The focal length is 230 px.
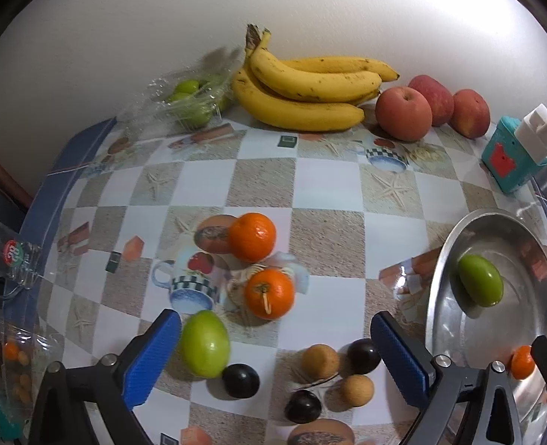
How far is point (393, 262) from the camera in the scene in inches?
6.97

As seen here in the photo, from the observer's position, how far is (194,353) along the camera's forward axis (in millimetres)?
130

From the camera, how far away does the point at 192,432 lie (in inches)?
4.86

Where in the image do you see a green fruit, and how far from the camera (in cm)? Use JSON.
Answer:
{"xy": [205, 342], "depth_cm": 13.3}

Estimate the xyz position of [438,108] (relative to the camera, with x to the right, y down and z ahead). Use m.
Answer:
(0.226, -0.165, 0.228)

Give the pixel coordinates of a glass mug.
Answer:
(12,255)

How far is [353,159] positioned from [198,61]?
1.060ft

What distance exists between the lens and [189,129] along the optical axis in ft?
0.98

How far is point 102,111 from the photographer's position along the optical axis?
396 millimetres

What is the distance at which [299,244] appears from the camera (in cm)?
19.7

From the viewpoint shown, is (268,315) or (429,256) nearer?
(268,315)

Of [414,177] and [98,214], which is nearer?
[414,177]

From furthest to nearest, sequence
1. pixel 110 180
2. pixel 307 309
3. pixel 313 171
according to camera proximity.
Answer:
pixel 110 180 → pixel 313 171 → pixel 307 309

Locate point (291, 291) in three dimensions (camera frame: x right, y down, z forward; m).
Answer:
(0.013, 0.049, 0.158)

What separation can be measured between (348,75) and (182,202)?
24.0 cm

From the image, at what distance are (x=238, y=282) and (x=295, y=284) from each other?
0.05 metres

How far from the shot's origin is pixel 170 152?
28.1 cm

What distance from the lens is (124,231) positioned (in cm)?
23.1
